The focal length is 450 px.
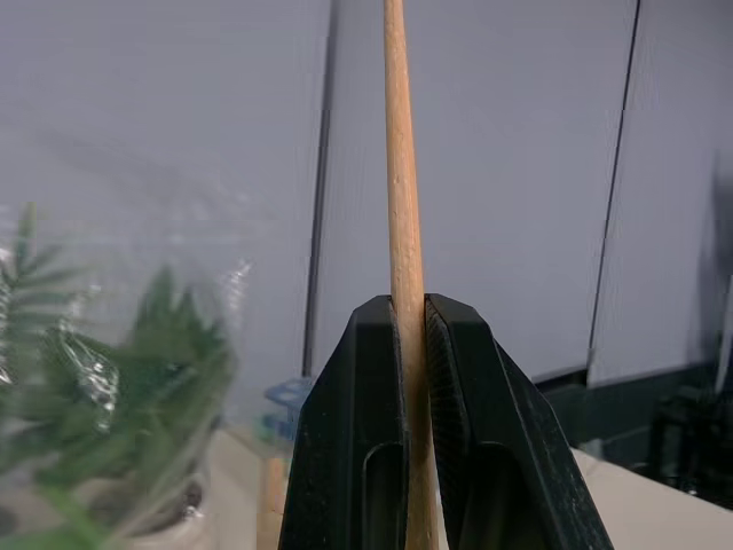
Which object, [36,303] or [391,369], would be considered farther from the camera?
[36,303]

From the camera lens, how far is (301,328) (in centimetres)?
94.5

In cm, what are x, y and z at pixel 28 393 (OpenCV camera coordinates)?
(-17.4, 6.1, 22.9)

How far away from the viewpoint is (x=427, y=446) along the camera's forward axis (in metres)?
0.085

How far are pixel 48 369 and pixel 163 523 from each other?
0.149 meters

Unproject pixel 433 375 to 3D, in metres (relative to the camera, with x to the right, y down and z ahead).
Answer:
(0.012, 0.018, 0.080)

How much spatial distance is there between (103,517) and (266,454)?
28.0cm

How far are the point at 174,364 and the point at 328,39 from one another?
2.610 feet

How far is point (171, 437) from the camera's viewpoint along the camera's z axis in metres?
0.277

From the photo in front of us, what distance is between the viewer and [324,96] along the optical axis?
89.2 centimetres

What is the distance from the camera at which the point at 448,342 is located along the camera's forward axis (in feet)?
0.240

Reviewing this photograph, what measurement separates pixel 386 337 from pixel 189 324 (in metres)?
0.237

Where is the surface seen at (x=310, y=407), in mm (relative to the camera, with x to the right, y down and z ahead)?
(-8, 19, 65)

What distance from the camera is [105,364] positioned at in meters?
0.243

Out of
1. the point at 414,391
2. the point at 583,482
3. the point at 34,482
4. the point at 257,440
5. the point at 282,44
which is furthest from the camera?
the point at 282,44

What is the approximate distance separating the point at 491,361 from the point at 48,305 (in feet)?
0.829

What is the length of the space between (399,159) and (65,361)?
0.224 m

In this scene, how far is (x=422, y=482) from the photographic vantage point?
0.277ft

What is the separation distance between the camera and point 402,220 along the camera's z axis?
97mm

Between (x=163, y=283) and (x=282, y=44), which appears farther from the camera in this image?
(x=282, y=44)

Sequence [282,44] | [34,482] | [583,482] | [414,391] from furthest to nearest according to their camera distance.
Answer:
[282,44]
[34,482]
[414,391]
[583,482]

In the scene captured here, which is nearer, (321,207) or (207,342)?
(207,342)

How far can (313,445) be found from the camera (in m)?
0.060
